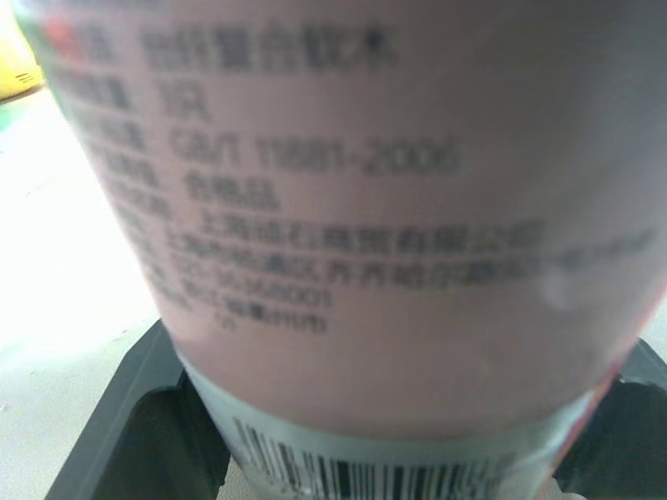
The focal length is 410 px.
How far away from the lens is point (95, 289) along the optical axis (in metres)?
0.13

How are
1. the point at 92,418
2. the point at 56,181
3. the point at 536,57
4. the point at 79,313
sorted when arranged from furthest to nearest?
the point at 56,181, the point at 79,313, the point at 92,418, the point at 536,57

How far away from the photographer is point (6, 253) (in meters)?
0.15

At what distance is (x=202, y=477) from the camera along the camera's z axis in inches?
2.61

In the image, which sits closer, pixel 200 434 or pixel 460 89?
pixel 460 89

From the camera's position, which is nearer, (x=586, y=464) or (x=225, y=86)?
(x=225, y=86)

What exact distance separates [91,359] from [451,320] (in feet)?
0.34

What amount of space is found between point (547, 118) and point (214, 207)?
0.03 metres

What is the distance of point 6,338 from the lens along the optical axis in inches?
4.53

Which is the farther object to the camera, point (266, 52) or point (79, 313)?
point (79, 313)

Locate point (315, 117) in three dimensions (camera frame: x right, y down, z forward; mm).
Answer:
(-2, -11, 35)

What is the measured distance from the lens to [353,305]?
0.04 meters

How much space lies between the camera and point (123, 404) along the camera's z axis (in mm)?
57

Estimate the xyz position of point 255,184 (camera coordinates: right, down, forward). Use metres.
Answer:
(-0.008, -0.006, 0.039)

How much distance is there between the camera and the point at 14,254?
0.490 ft

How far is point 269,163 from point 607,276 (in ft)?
0.12

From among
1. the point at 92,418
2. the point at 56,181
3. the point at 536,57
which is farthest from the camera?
the point at 56,181

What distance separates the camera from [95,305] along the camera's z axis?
0.12 m

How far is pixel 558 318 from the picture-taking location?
45 mm

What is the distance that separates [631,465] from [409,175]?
0.06 m

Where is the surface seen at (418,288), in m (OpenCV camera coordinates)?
(0.008, 0.004, 0.041)
